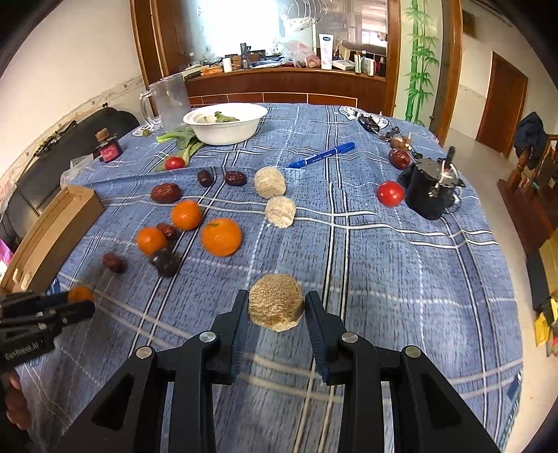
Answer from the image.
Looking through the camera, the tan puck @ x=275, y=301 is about 4.2 in away.
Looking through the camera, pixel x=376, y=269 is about 6.8 in away.
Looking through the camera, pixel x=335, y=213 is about 8.6 in away.
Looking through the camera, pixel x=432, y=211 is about 7.7 in away.
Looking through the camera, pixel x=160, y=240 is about 7.3 in away.
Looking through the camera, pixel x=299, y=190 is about 9.9 in away.
